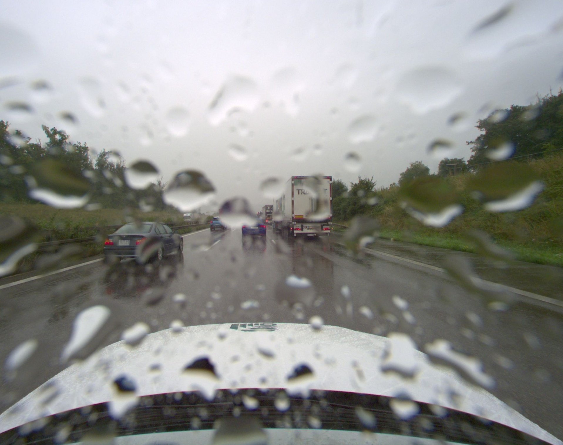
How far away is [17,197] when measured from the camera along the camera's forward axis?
55324mm

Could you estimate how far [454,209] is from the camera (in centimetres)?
2097

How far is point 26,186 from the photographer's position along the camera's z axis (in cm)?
5702

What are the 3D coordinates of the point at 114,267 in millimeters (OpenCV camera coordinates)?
(-5017, 1324, 7996)

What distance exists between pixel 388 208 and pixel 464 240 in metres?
13.3

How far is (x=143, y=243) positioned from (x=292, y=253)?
35.6 ft

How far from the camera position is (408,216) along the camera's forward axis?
2564 centimetres

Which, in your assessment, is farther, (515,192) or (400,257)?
(515,192)

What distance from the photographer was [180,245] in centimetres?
1204

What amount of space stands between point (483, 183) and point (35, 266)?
84.9 ft

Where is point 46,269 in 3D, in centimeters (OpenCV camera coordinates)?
(-729, 144, 806)

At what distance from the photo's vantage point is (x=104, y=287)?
26.9ft

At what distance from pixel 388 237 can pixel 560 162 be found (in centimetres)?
966

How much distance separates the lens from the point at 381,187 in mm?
39817

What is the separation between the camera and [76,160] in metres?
70.4

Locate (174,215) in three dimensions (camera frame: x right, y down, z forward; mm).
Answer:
(-10612, -694, 26875)

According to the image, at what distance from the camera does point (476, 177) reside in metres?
23.7

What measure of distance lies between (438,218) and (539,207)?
6.04 metres

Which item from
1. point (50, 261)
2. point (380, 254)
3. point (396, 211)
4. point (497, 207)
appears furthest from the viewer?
point (396, 211)

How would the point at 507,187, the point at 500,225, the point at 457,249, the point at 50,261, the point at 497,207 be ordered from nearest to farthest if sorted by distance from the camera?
the point at 50,261, the point at 457,249, the point at 500,225, the point at 497,207, the point at 507,187

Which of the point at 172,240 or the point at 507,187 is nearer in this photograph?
the point at 172,240

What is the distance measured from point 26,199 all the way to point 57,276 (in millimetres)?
68021

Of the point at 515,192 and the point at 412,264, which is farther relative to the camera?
the point at 515,192
